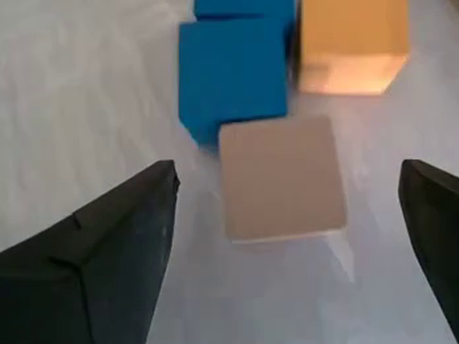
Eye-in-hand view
<question>Report the horizontal and vertical correction that brings the gripper in line with the orange-yellow block.</question>
<answer>0.018 meters to the right / 0.037 meters up</answer>
<question>How far ahead, along the approach direction, is the orange-yellow block from the gripper fingers?</question>
<answer>0.020 meters</answer>
